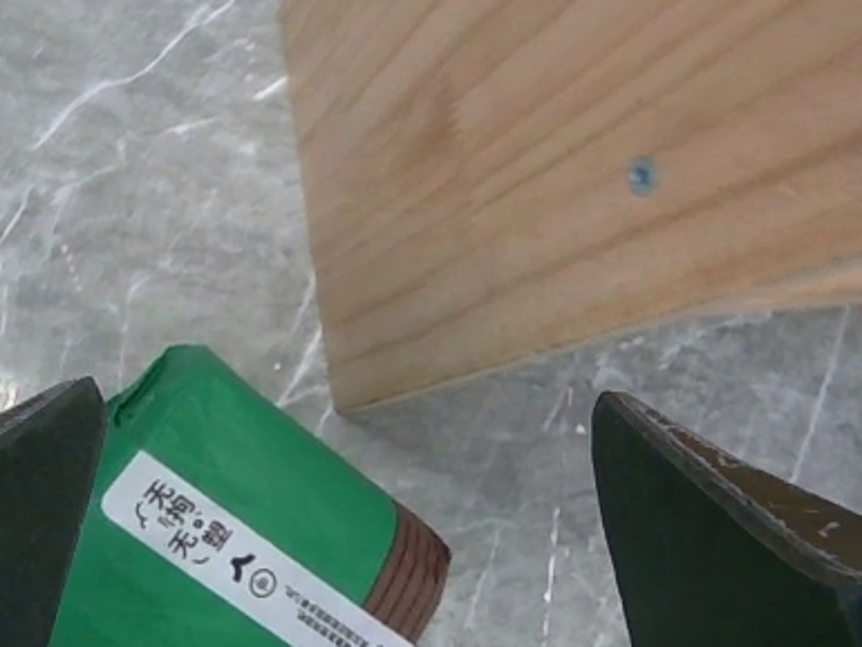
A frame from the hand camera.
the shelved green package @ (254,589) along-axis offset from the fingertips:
0.5 in
